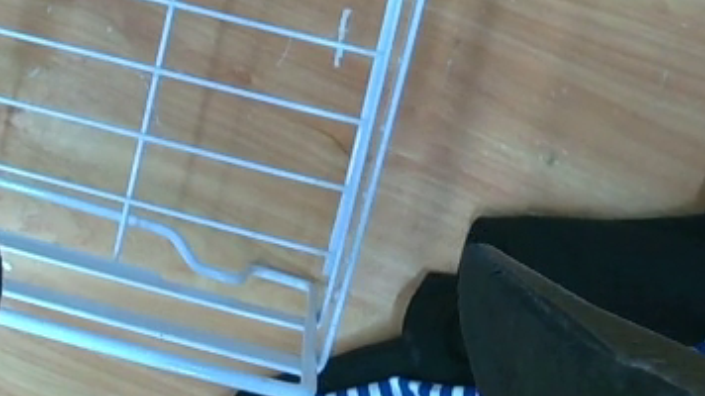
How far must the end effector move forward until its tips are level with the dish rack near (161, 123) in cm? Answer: Moving straight along its axis, the tool tip reaches the level of the dish rack near (161, 123) after 15.9 cm.
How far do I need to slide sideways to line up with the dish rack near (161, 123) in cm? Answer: Measured sideways from the fingers, the position of the dish rack near (161, 123) is 3.8 cm left.
